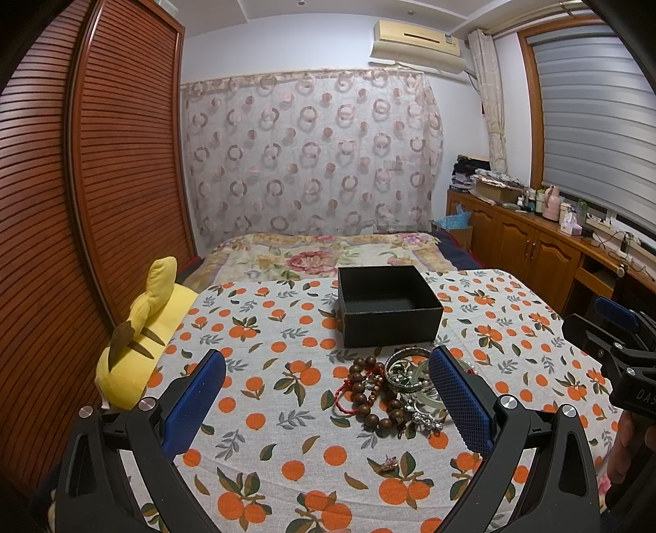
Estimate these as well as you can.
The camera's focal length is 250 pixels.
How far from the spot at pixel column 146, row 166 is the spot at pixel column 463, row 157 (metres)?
Straight line: 2.375 m.
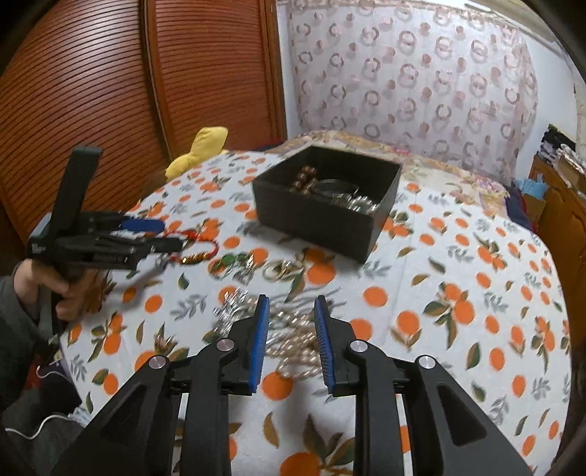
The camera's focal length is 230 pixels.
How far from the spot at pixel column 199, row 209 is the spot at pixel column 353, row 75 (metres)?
Straight line: 2.016 m.
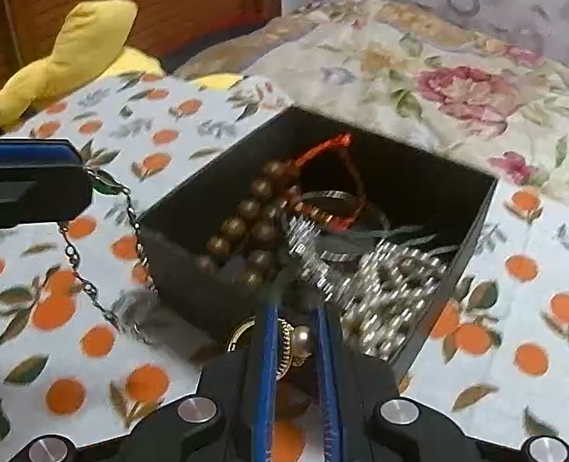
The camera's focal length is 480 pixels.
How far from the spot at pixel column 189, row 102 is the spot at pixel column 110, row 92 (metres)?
Straight line: 0.092 m.
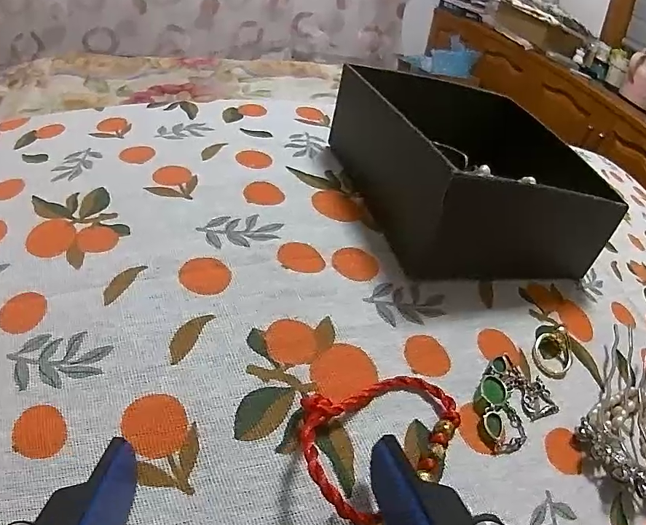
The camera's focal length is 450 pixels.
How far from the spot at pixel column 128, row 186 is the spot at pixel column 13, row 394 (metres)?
Straight line: 0.125 m.
